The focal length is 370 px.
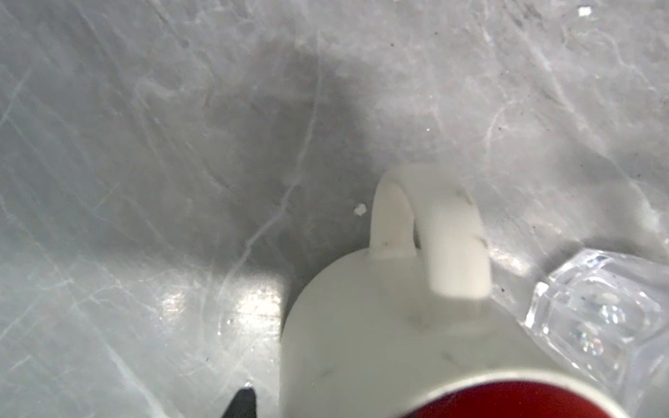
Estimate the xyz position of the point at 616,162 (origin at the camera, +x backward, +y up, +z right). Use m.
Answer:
(-0.157, 0.018, 0.116)

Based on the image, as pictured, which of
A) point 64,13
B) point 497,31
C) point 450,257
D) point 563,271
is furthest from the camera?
point 563,271

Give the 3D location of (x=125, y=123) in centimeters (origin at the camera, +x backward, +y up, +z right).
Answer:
(-12.7, 2.8, -7.4)

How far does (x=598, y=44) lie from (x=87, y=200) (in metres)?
0.199

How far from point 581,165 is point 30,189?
0.210 meters

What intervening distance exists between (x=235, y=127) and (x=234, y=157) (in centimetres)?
1.0

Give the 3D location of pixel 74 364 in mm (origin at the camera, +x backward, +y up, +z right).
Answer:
(-143, -57, -102)

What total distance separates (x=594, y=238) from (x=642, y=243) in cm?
2.3

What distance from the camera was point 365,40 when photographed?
0.132m

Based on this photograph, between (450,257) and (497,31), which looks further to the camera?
(497,31)

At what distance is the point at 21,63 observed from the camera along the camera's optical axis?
0.118 metres

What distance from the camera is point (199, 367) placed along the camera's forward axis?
151 mm

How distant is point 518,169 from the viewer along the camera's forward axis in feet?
0.497

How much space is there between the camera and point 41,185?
0.418 ft

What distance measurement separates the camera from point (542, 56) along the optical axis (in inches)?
5.63

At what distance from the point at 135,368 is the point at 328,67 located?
0.132 meters

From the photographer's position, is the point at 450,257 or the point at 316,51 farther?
the point at 316,51

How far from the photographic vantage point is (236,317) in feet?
0.487

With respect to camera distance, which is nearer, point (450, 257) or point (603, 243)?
point (450, 257)

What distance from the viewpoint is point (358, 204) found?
145 millimetres

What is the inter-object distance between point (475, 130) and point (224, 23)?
100 mm

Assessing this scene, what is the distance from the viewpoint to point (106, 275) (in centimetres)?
13.8

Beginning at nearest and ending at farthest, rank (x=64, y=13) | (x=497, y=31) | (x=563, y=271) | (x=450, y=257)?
(x=450, y=257) → (x=64, y=13) → (x=497, y=31) → (x=563, y=271)
